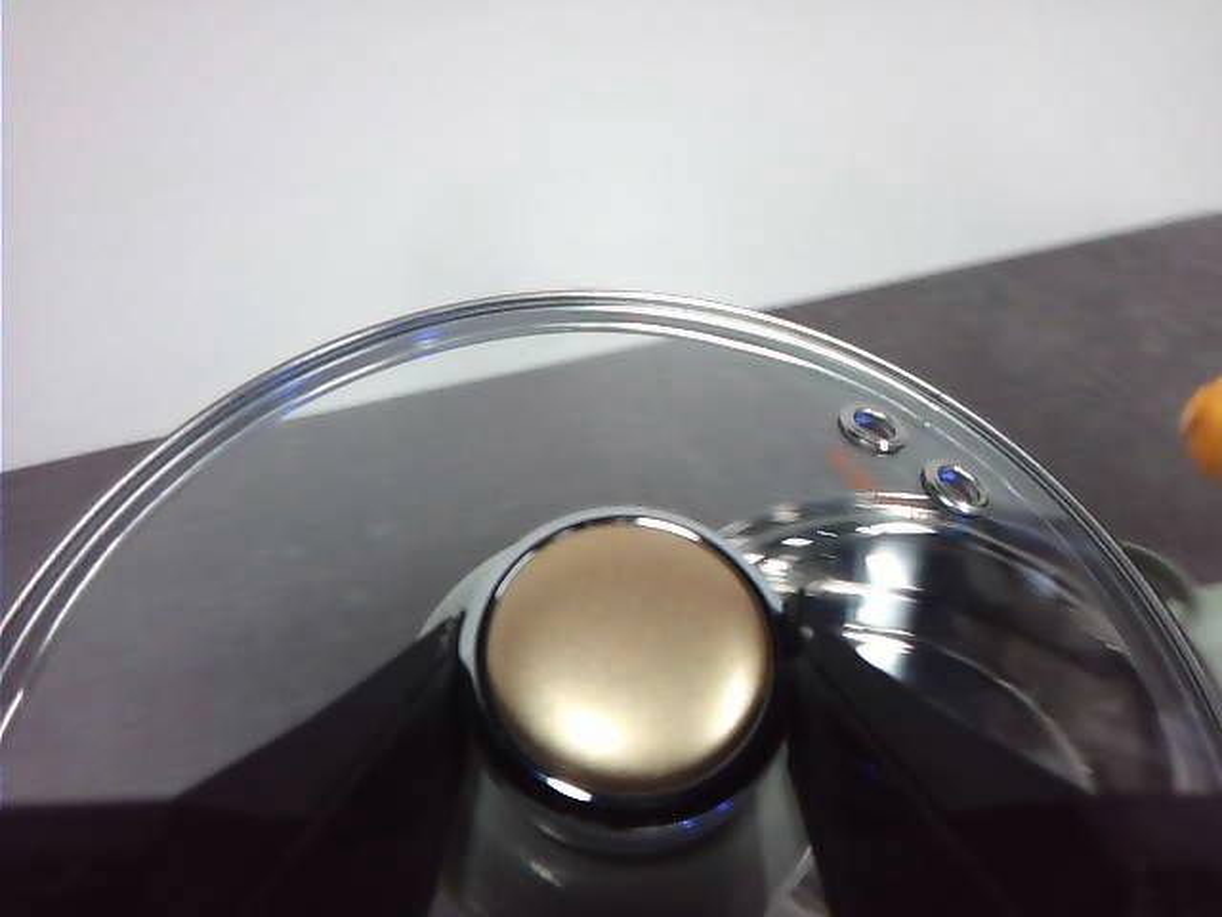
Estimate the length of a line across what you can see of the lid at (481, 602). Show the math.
Physical span ≈ 20.6 cm
Endpoints: (16, 602), (1159, 602)
Span in the image = 1159 - 16 = 1143 px
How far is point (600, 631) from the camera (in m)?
0.103
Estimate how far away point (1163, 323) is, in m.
0.761
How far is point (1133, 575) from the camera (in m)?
0.164
